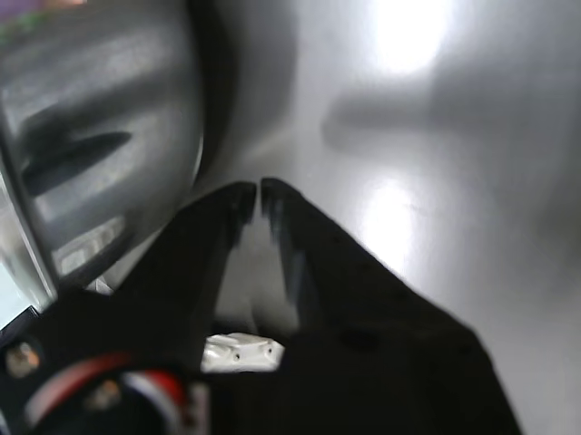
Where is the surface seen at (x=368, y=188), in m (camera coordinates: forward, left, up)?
(0.145, -0.033, 0.012)

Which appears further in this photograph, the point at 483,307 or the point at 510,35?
the point at 483,307

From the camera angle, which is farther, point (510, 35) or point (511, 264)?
point (511, 264)

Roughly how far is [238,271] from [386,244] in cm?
9.7

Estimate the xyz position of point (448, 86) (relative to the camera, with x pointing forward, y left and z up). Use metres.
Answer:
(0.107, -0.052, 0.042)

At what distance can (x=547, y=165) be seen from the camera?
0.098 meters

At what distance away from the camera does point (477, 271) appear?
5.24 inches

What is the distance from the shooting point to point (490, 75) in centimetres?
9.7

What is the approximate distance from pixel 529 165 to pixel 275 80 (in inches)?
3.85

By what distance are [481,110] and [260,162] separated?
0.097 metres

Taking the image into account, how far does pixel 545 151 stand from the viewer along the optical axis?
9.7 centimetres

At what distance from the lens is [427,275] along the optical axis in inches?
5.88

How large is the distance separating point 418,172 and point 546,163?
4.8 centimetres

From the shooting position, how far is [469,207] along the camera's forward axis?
0.405 feet

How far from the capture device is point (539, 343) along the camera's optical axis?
5.03 inches

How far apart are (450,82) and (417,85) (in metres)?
0.012

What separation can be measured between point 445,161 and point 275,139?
70 mm

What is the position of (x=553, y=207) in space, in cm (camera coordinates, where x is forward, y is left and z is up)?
(10.3, -9.0, 0.4)

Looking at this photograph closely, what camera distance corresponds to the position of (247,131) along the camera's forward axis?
0.165 m

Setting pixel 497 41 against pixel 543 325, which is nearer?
pixel 497 41

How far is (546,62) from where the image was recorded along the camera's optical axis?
8.3 cm
